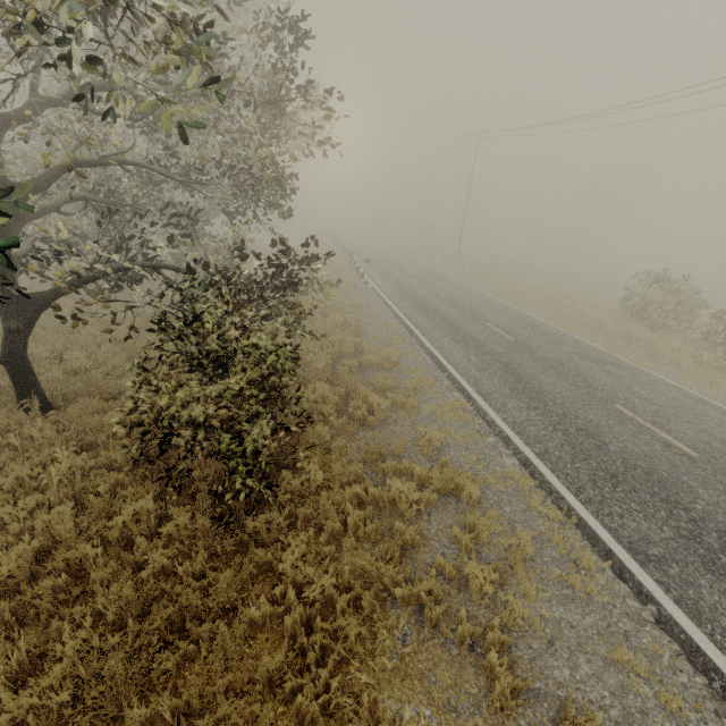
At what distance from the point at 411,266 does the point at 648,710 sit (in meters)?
31.4

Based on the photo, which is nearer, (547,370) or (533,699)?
(533,699)

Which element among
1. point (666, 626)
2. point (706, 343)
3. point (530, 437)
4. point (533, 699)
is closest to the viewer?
point (533, 699)

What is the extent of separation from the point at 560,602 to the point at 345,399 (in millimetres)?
6214

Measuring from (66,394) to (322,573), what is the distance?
25.1 feet

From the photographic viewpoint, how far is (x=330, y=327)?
45.6ft

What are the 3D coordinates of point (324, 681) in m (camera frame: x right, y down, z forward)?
(-0.40, 3.37, 3.84)

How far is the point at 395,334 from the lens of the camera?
15086 mm

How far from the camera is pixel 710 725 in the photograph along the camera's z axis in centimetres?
377

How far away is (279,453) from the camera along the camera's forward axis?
23.8 feet

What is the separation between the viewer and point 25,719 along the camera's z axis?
10.9 ft

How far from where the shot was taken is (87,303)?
19.5ft

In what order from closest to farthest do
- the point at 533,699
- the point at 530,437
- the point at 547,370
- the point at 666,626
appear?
the point at 533,699, the point at 666,626, the point at 530,437, the point at 547,370

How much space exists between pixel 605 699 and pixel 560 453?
4.46 metres

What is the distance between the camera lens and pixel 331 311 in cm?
1625

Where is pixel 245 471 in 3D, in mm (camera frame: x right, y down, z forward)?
(-1670, 1541, 5164)

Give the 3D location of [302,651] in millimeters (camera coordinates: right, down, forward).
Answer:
(-720, 3427, 4309)

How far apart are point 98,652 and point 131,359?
350 inches

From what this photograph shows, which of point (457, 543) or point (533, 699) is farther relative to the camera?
point (457, 543)

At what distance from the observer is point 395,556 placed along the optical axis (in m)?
4.90

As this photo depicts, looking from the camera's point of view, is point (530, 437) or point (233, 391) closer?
point (233, 391)

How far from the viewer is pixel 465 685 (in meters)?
3.87
